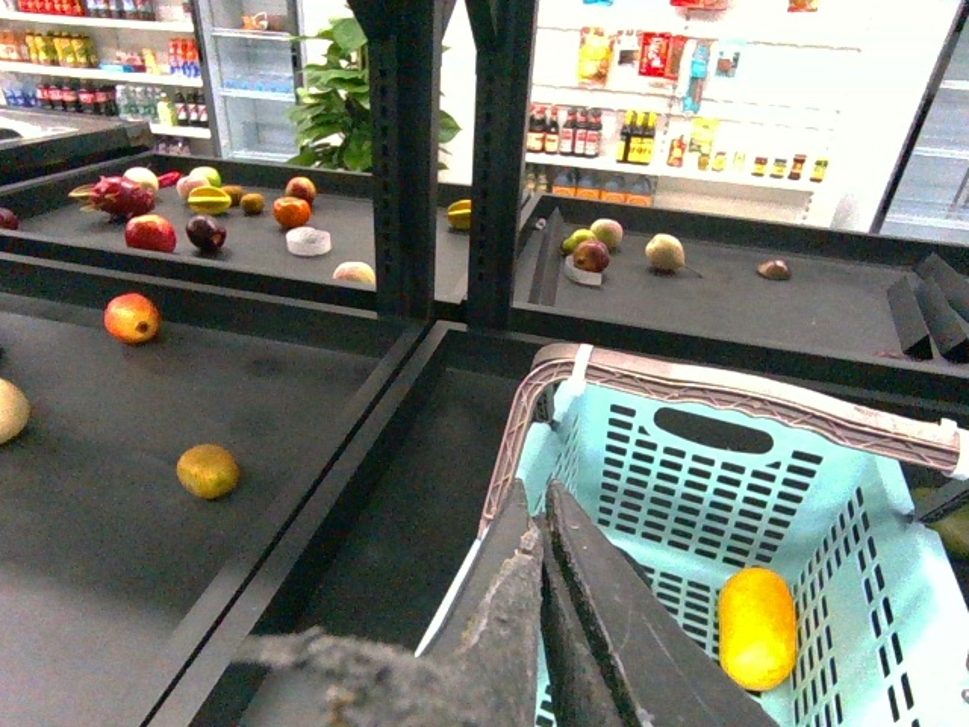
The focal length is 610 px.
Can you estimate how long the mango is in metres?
0.109 m
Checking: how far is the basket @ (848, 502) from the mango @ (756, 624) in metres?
0.131 m
